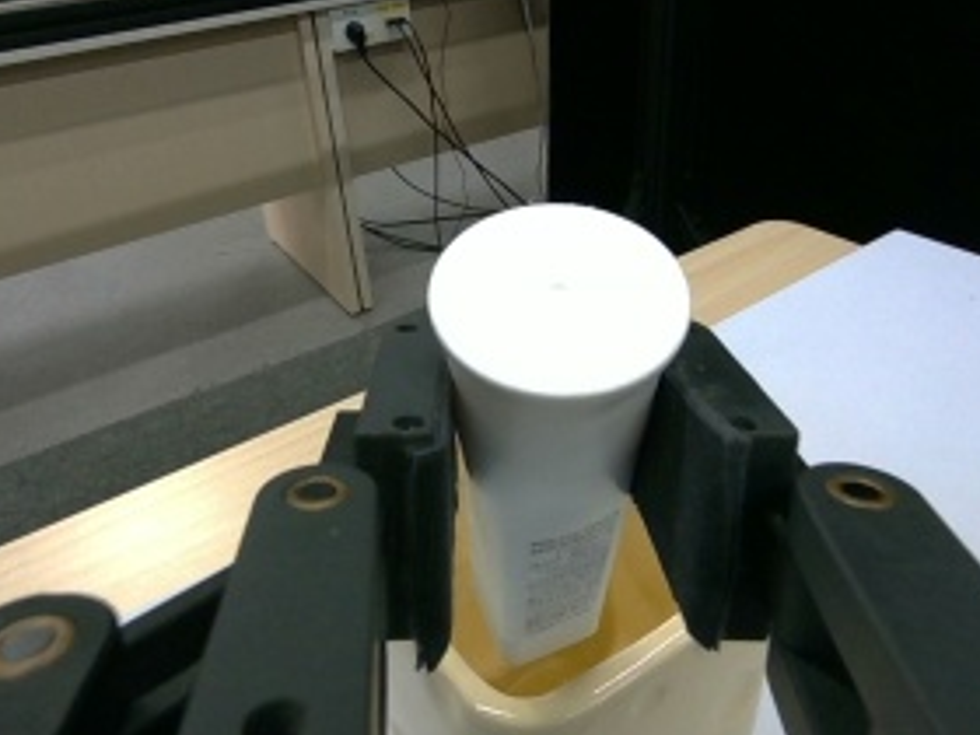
the flat round cap distance from lens: 84 mm.
grip width for the flat round cap: 29 mm.
